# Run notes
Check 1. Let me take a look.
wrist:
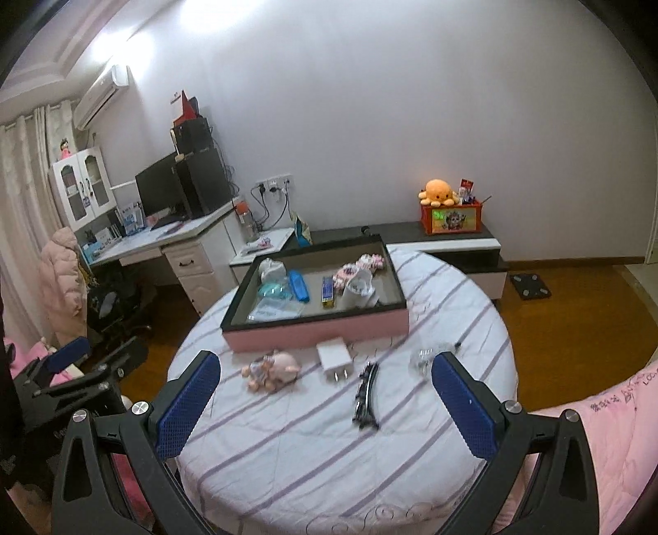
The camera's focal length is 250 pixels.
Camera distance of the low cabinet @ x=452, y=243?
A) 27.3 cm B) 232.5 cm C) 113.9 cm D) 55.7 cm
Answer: C
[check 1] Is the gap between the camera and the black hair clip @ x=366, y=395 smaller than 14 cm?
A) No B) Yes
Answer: A
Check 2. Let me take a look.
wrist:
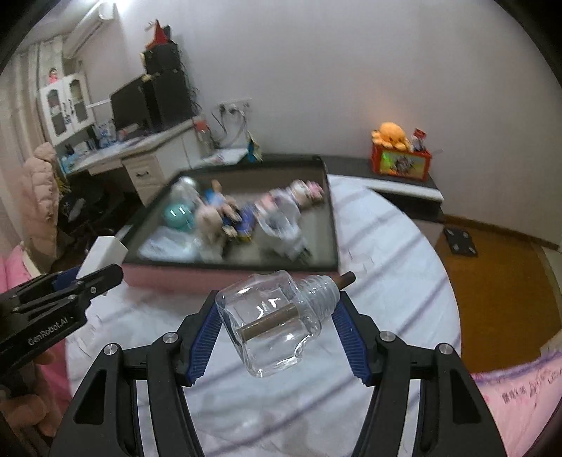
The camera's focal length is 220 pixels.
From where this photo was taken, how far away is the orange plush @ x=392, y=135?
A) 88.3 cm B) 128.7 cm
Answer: A
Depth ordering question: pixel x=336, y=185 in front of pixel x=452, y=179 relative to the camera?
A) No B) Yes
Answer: B
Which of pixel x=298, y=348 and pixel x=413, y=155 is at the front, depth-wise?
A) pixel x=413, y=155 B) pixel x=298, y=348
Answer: B
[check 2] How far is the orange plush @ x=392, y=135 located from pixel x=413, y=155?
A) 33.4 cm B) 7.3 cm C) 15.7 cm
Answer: C
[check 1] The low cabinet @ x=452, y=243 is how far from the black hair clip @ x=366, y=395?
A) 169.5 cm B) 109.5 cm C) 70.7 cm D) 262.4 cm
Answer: B
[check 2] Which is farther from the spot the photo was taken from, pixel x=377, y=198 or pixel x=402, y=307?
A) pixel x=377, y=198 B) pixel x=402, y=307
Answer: A
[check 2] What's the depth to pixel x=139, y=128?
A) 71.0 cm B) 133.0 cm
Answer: B
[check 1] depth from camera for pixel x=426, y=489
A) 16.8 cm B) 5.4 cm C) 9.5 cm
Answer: A
